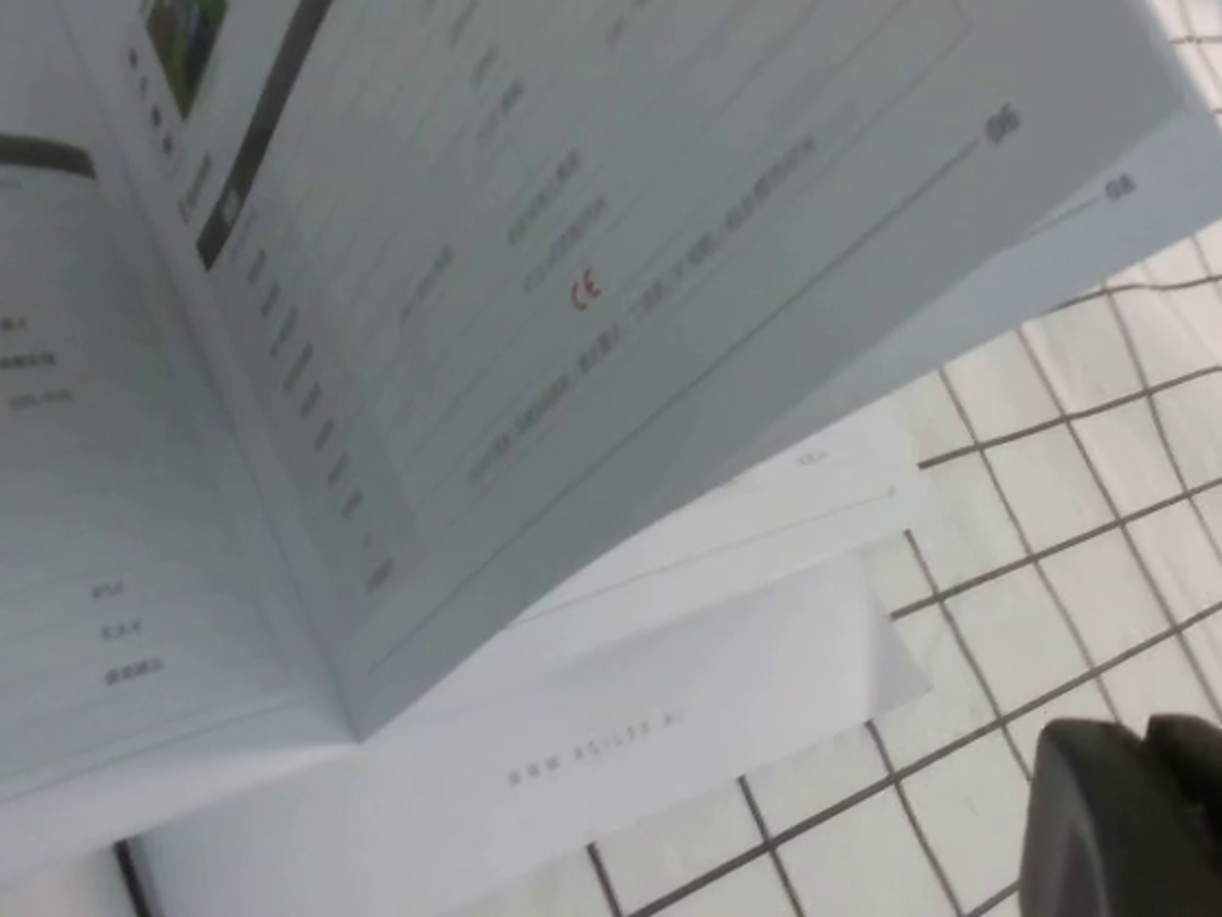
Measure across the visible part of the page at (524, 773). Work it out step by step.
True span ≈ 3.6 cm
Endpoints: (494, 706), (560, 854)
Apparent span = √((560 − 494)² + (854 − 706)²) = 162 px
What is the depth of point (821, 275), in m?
0.169
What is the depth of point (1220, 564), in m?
0.479
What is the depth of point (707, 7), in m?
0.171
